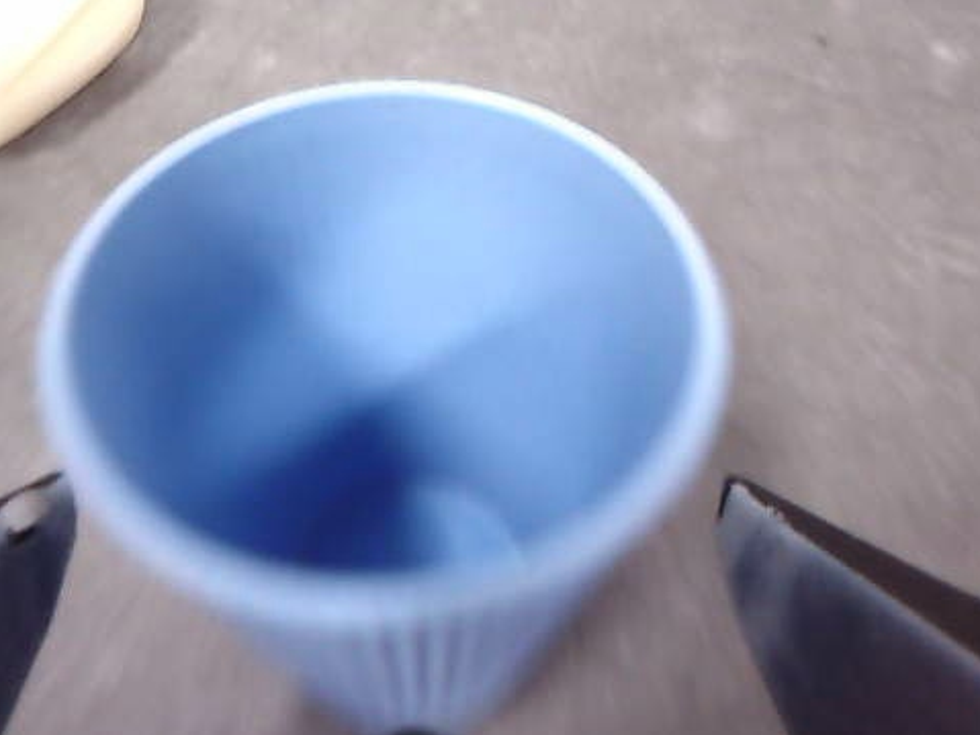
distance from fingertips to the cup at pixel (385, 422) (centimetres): 5
